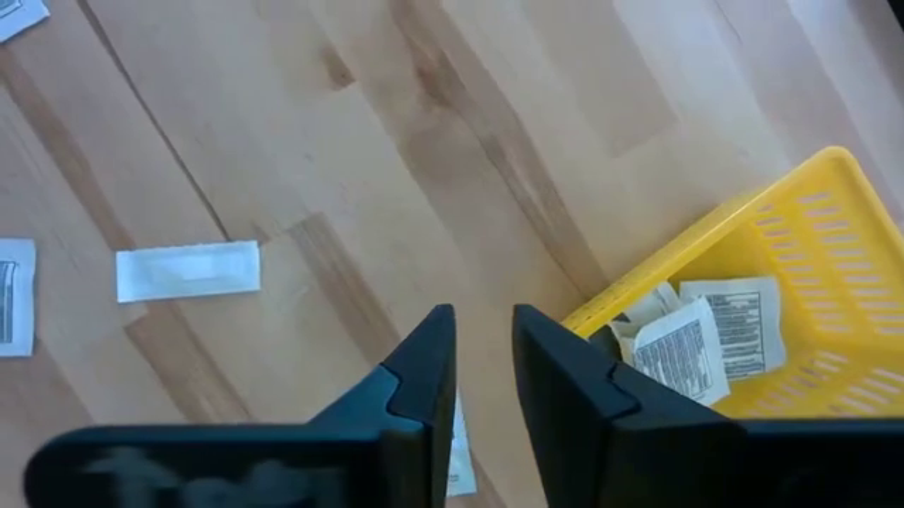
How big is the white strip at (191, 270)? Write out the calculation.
Real size ≈ 6.1 cm
Opposite edges: (117, 277), (259, 264)
Apparent size = √((259 − 117)² + (277 − 264)²) = 143 px
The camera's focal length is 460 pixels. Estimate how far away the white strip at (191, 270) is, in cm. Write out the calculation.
Distance = focal length × real size ÷ apparent size = 460 × 6.1 ÷ 143 = 19.6 cm
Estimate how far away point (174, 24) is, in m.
0.204
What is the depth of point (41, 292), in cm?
19.5
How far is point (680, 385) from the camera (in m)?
0.203
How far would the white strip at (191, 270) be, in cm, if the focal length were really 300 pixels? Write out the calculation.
Distance = focal length × real size ÷ apparent size = 300 × 6.1 ÷ 143 = 12.8 cm
